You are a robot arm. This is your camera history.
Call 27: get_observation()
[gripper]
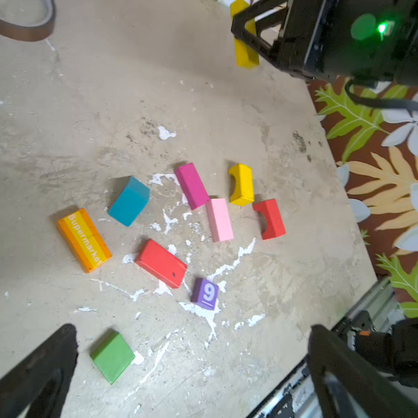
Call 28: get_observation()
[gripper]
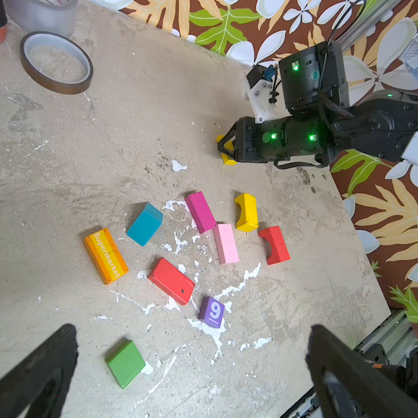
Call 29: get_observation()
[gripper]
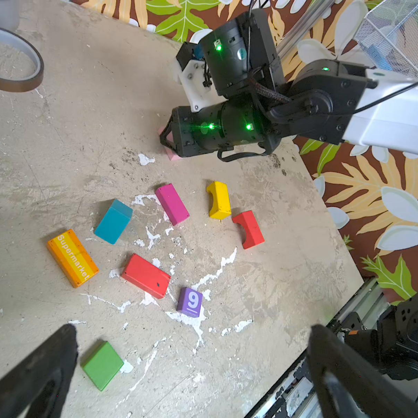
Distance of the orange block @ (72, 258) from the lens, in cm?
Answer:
26.2 cm.
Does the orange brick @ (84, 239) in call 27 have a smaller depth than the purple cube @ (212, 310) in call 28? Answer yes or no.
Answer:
Yes.
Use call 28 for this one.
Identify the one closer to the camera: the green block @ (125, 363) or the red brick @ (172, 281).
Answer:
The green block.
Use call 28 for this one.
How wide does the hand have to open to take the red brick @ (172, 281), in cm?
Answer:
3.2 cm.
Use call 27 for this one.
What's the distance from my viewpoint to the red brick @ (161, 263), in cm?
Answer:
27.7 cm.
